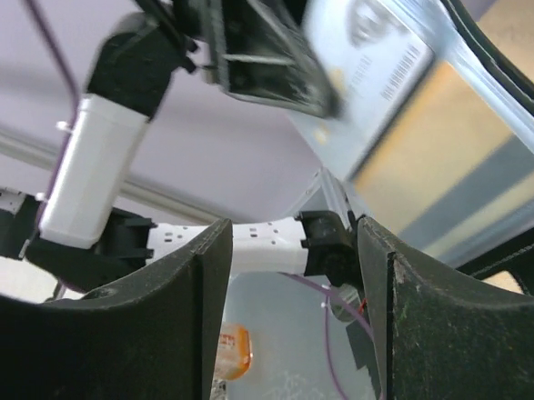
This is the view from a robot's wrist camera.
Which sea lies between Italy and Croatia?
The Adriatic Sea
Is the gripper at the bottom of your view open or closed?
It is open, with a clear gap between its two black fingers.
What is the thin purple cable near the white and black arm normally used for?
Carrying power or signals
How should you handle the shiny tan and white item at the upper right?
Hold it gently but securely, and avoid crushing it or tearing its surface.
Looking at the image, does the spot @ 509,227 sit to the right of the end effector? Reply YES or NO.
YES.
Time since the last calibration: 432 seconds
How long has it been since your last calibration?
It has been 432 seconds since my last calibration.
